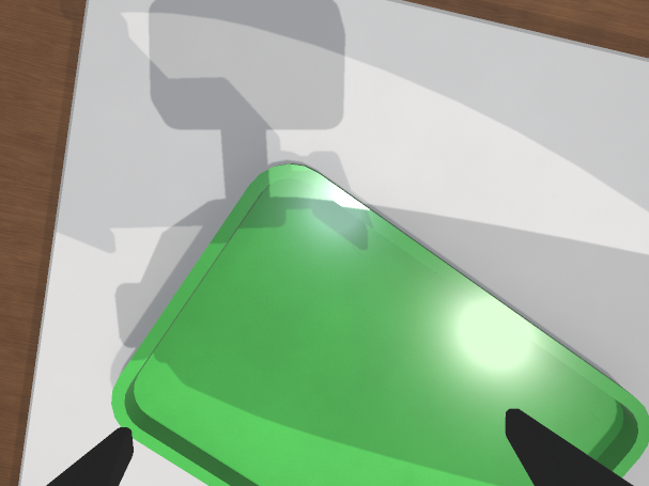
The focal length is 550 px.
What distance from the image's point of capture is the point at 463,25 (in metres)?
0.223

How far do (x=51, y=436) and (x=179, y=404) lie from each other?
0.207 feet

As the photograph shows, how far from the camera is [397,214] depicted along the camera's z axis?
0.236 m

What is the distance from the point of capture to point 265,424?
0.816 ft

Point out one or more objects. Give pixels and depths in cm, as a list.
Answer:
- tray (354,364): 24.4 cm

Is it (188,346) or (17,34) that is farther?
(17,34)

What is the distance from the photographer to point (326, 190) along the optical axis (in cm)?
22.0

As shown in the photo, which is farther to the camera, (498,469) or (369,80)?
(498,469)

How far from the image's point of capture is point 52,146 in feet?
2.763

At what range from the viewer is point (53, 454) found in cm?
25.4

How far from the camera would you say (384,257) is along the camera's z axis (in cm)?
23.6

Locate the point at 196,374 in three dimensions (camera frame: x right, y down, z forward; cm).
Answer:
(-5.8, 5.9, 24.5)

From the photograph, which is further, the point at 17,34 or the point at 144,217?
the point at 17,34

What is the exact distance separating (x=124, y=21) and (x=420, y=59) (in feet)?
0.401

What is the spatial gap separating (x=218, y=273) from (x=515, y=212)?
13.1cm

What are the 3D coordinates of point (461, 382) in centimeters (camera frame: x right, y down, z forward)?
(6.2, 6.3, 24.6)

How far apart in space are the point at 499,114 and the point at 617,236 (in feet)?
0.245

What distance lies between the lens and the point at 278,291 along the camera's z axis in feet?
0.782
